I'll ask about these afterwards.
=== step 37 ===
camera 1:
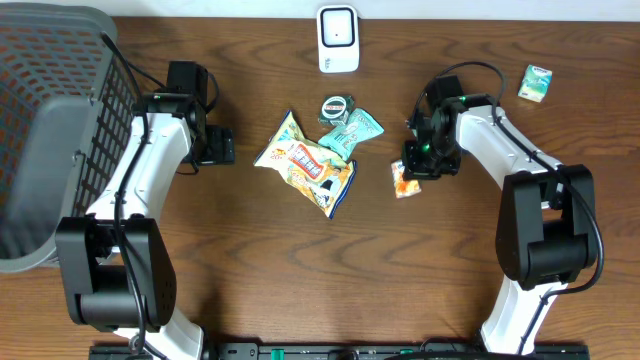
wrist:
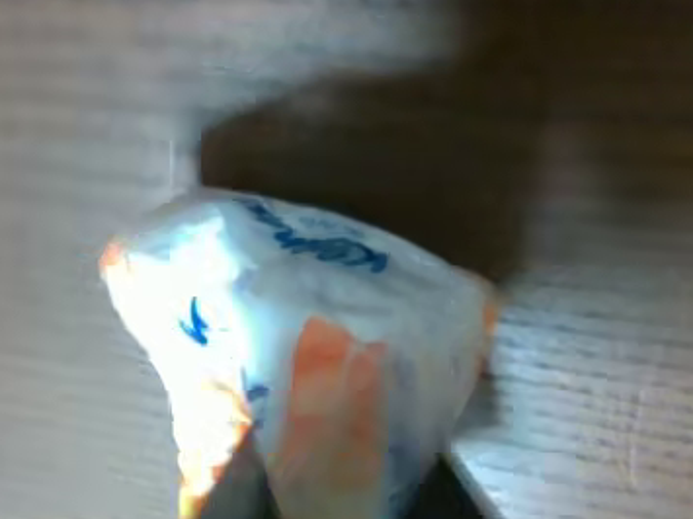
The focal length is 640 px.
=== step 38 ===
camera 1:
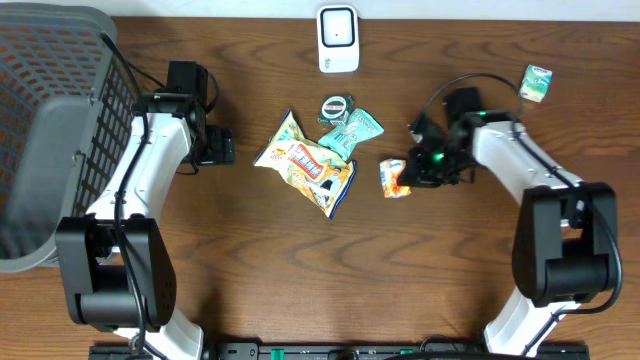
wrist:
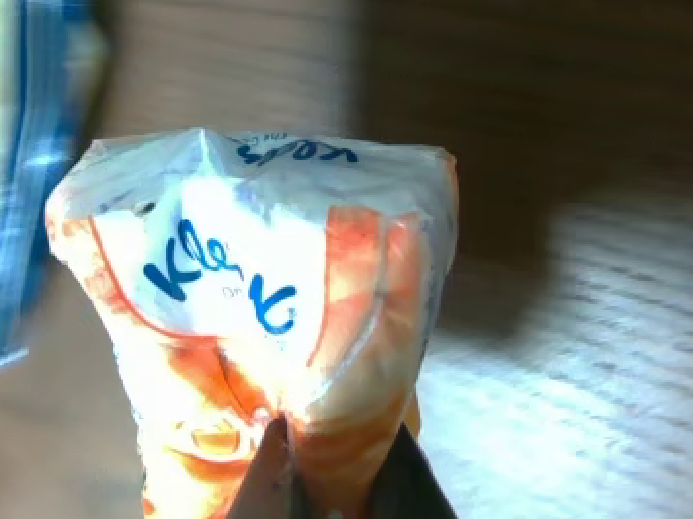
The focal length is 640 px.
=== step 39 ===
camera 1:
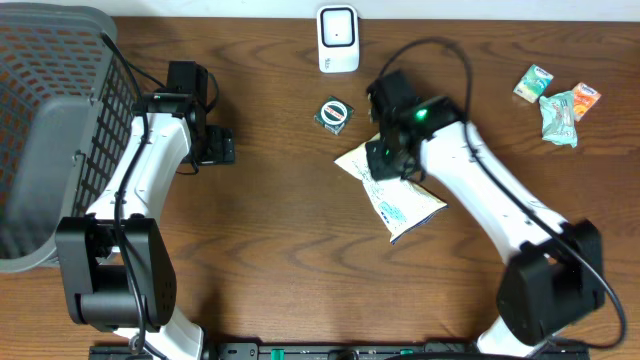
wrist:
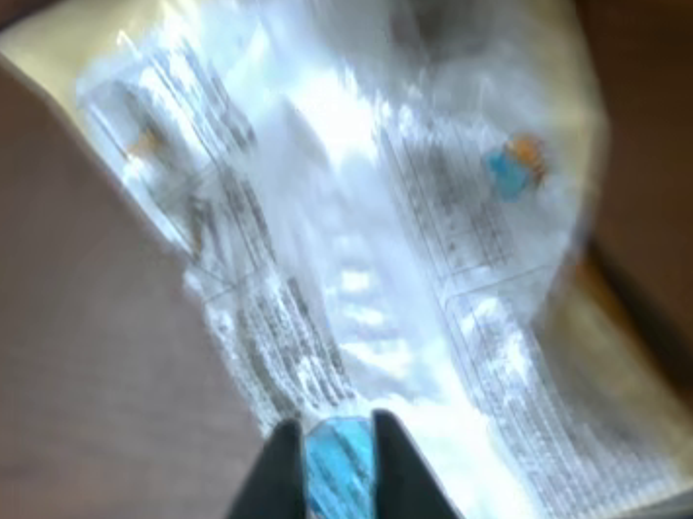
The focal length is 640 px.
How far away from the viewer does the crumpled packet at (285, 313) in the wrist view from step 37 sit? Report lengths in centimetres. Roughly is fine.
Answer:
around 8 cm
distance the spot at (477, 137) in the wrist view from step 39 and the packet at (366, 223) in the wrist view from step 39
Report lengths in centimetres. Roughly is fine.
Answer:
around 4 cm
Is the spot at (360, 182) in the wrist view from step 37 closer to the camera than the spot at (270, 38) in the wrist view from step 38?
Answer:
yes
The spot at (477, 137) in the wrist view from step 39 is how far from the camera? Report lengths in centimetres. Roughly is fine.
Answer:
around 17 cm
